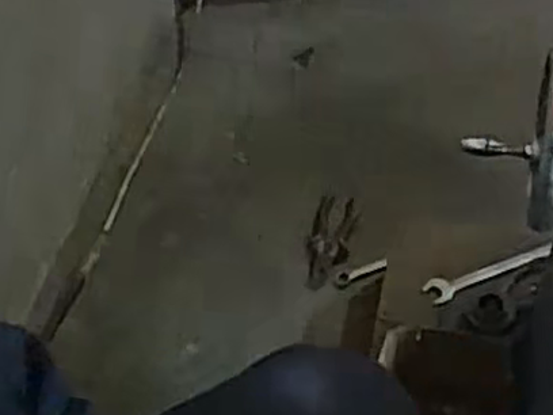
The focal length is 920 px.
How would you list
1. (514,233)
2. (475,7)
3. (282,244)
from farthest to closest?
(475,7) > (282,244) > (514,233)

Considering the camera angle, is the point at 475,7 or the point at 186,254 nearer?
the point at 186,254

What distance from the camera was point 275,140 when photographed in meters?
1.888

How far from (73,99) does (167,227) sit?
252 mm

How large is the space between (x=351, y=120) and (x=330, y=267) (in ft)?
1.838

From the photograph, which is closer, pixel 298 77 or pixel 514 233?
pixel 514 233

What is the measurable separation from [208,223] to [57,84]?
0.316 meters

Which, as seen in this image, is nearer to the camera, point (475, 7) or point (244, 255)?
point (244, 255)

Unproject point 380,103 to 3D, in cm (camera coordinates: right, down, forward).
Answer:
(20.1, -20.1, 176.7)

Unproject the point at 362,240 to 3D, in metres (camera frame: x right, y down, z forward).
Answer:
(0.124, 0.047, 1.325)

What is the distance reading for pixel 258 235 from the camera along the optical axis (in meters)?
1.397

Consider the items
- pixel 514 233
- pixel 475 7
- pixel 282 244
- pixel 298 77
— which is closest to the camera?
pixel 514 233

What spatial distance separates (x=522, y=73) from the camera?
1627 mm

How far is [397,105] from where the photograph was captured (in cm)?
175.4

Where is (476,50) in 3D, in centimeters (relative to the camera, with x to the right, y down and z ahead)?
(36.2, -28.3, 163.3)

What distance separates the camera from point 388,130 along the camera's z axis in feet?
5.887

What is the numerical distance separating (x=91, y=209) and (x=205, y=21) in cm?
52.2

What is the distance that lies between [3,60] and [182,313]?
46.0 centimetres

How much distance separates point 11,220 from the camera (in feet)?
4.381

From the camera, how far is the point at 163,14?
5.008 ft

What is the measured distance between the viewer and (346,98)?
1.772 metres

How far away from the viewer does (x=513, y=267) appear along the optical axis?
1.089 meters

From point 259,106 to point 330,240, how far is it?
0.587 meters
